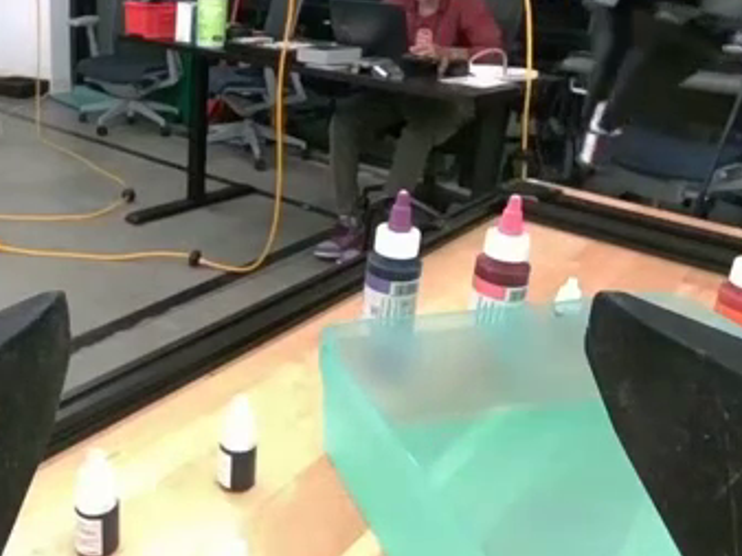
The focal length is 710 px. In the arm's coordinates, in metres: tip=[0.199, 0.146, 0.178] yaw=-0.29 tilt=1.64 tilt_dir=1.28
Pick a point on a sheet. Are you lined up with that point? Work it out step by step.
Sheet: pixel (497, 438)
Spot straight below the gripper: below the image
Offset right in the image ≈ 0.131 m
Offset up in the image ≈ 0.243 m
Image right, in the arm's axes = (cos(yaw), sin(yaw)) = (cos(-0.29), sin(-0.29)) = (0.958, -0.286)
Image up, in the arm's axes = (-sin(yaw), cos(yaw)) = (0.286, 0.958)
Move = offset right * image right + offset up * image up = 0.131 * (0.958, -0.286) + 0.243 * (0.286, 0.958) = (0.195, 0.195) m
Goal = tip + move = (0.199, 0.146) + (0.195, 0.195) = (0.394, 0.341) m
Length of the move = sqrt(0.195^2 + 0.195^2) = 0.276 m
Lined up (within 0.02 m)? 0.276 >= 0.02, so no
